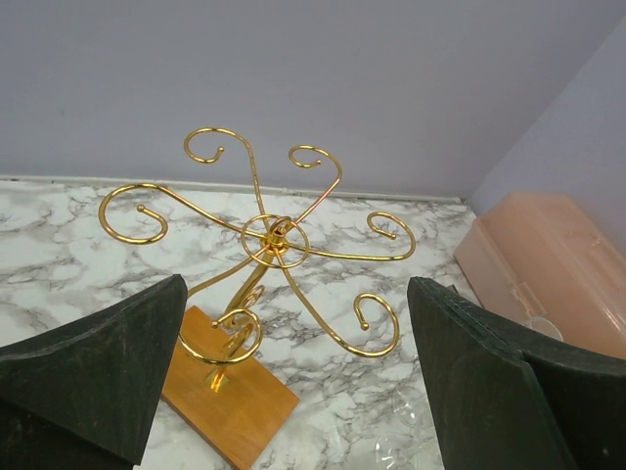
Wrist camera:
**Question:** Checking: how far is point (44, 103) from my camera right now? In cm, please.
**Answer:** 58

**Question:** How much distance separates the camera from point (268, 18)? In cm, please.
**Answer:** 57

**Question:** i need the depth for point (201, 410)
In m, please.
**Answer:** 0.49

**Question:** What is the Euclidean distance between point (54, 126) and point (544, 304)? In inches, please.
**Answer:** 35

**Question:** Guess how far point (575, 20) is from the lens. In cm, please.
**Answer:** 72

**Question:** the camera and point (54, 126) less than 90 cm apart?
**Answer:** Yes.

